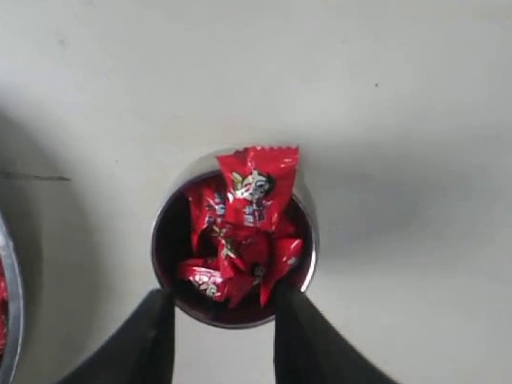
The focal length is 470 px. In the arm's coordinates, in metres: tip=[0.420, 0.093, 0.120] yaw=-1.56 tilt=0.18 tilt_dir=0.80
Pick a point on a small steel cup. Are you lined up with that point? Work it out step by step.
Small steel cup: pixel (171, 243)
Where the gripper would land: (244, 243)
Error right in the picture ≈ -0.031 m
Error up in the picture ≈ -0.005 m
Picture right, in the arm's axes = (cos(yaw), sin(yaw)) = (cos(-1.56), sin(-1.56)) = (0.011, -1.000)
Picture up, in the arm's axes = (-sin(yaw), cos(yaw)) = (1.000, 0.011)
Move = error right × picture right + error up × picture up = -0.031 × (0.011, -1.000) + (-0.005) × (1.000, 0.011) = (-0.005, 0.031) m
Goal = tip + move = (0.420, 0.093) + (-0.005, 0.031) = (0.415, 0.124) m
Length of the move = √((-0.005)² + 0.031²) = 0.031 m
Lined up (within 0.02 m)? 0.031 ≥ 0.02, so no
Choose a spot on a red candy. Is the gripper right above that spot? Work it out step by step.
Red candy: pixel (260, 174)
Where the gripper would land: (244, 243)
Error right in the picture ≈ 0.005 m
Error up in the picture ≈ 0.029 m
Picture right, in the arm's axes = (cos(yaw), sin(yaw)) = (cos(-1.56), sin(-1.56)) = (0.011, -1.000)
Picture up, in the arm's axes = (-sin(yaw), cos(yaw)) = (1.000, 0.011)
Move = error right × picture right + error up × picture up = 0.005 × (0.011, -1.000) + 0.029 × (1.000, 0.011) = (0.029, -0.005) m
Goal = tip + move = (0.420, 0.093) + (0.029, -0.005) = (0.449, 0.088) m
Length of the move = √(0.029² + (-0.005)²) = 0.029 m
Lined up (within 0.02 m)? 0.029 ≥ 0.02, so no
